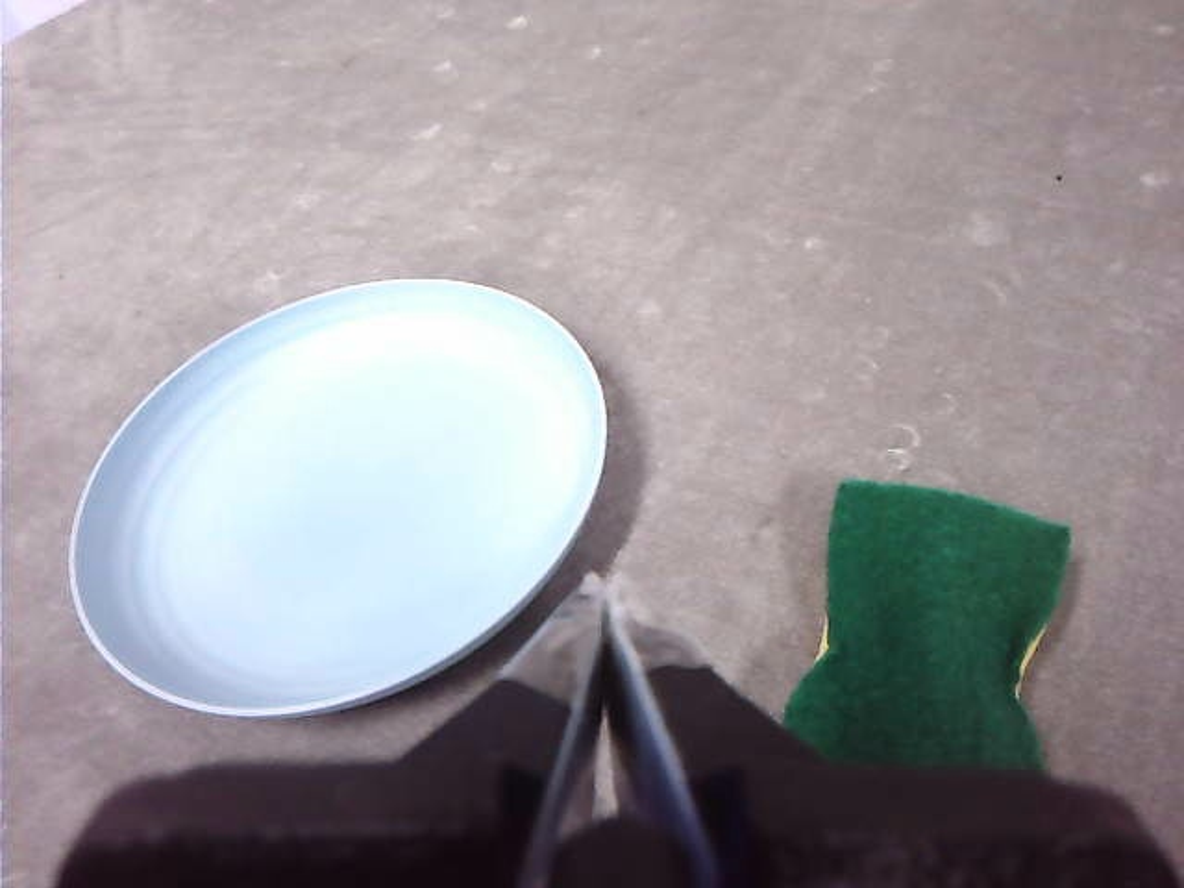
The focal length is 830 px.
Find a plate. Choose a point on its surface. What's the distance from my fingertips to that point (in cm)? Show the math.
Where the fingertips would meet: at (613, 641), depth ≈ 12.3 cm
Plate: at (346, 485), depth ≈ 32.7 cm
Forward = object depth - fingertip depth = 32.7 - 12.3 = 20.4 cm
Right of the fingertips ≈ -10.3 cm
Down from the fingertips ≈ -1.2 cm
Distance = √(forward² + right² + down²) = √(20.4² + (-10.3)² + (-1.2)²) = 22.9 cm
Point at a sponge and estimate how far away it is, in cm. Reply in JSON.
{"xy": [929, 628], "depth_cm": 23.2}
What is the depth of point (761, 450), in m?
0.32
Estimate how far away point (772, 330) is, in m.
0.36
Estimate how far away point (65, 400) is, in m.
0.39
